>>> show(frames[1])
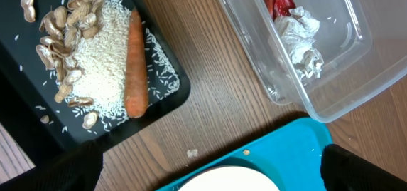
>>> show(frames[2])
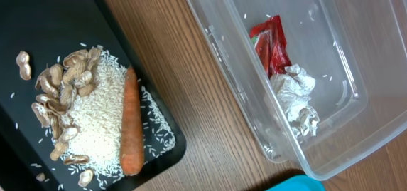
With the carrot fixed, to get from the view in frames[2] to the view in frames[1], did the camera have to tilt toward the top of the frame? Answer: no
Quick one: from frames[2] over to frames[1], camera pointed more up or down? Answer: down
